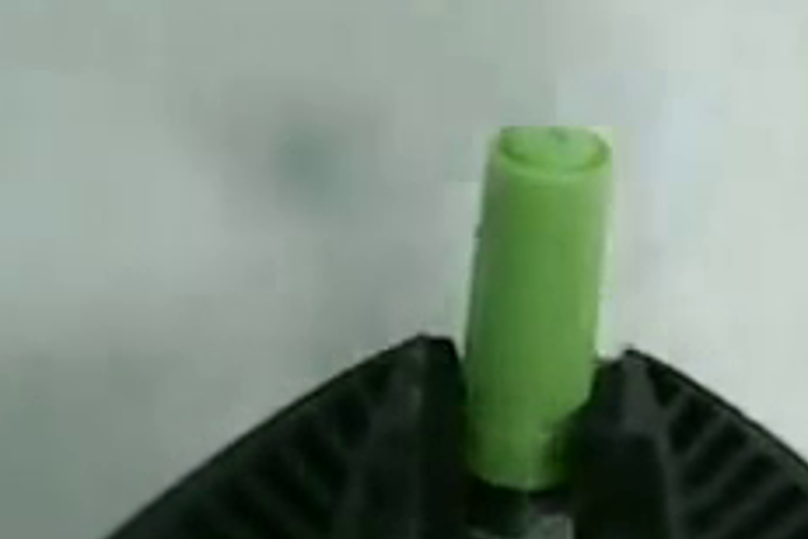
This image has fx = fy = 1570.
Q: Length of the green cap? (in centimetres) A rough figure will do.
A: Approximately 3 cm.
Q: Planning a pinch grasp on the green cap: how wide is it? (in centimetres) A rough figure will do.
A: That'd be about 1 cm.
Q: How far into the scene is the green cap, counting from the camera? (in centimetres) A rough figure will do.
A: Looks like 13 cm.
